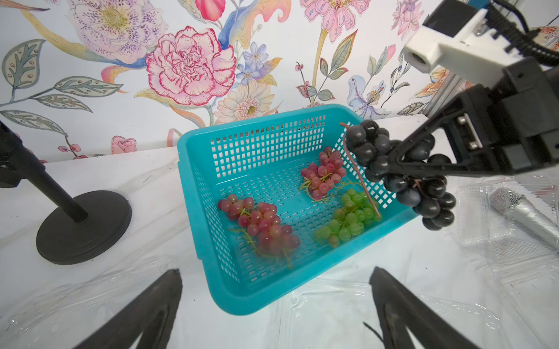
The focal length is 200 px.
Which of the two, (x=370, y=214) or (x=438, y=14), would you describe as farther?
(x=370, y=214)

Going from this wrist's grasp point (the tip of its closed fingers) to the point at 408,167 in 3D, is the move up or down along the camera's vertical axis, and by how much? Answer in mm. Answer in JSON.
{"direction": "up", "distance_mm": 53}

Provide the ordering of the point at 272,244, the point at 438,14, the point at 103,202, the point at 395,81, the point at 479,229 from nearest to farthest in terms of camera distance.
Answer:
the point at 438,14 → the point at 272,244 → the point at 103,202 → the point at 479,229 → the point at 395,81

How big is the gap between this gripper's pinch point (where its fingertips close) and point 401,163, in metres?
0.144

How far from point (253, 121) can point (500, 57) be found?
0.290 m

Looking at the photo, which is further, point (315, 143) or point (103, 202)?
point (315, 143)

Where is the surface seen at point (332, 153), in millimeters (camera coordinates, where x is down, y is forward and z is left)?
(-34, 427, -121)

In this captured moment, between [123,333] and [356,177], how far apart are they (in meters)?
0.409

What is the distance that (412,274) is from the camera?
310mm

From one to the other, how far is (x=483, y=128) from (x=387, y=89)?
1.671ft

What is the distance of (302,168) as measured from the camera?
1.423 ft

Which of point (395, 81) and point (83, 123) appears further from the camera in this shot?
point (395, 81)

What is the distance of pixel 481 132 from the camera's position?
0.132 metres

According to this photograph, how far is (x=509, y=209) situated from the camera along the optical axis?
0.391m

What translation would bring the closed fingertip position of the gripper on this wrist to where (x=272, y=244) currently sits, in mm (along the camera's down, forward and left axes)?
(49, 187, 6)

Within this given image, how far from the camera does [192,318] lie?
244 mm

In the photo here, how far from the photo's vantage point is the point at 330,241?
0.303 m

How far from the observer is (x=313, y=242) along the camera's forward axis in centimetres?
32.3

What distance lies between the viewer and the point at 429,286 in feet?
0.987

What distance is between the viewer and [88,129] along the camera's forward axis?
1.203ft

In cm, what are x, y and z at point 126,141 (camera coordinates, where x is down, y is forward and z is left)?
(-5.7, 40.7, 31.3)

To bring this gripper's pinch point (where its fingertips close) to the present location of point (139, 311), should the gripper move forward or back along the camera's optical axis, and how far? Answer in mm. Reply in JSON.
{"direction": "back", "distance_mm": 27}

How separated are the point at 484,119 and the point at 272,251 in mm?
253

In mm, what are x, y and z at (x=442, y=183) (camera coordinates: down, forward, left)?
(11, 172, -145)

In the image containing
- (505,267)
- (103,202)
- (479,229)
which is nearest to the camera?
(103,202)

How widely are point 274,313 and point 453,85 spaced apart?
0.790 metres

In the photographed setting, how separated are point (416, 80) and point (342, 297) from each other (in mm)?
608
